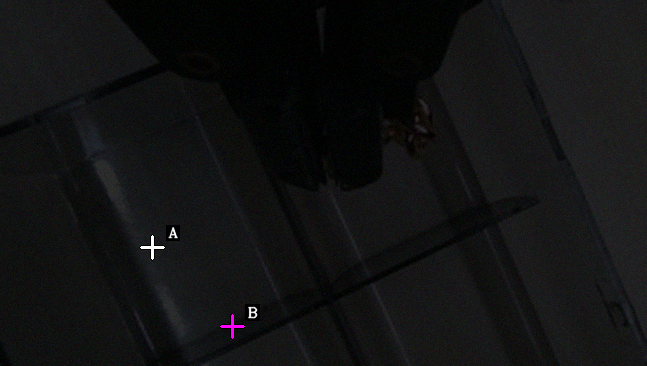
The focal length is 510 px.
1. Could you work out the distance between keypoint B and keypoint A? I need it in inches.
1.3 inches.
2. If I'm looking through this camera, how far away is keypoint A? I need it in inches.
5.9 inches.
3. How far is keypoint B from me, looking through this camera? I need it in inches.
5.7 inches.
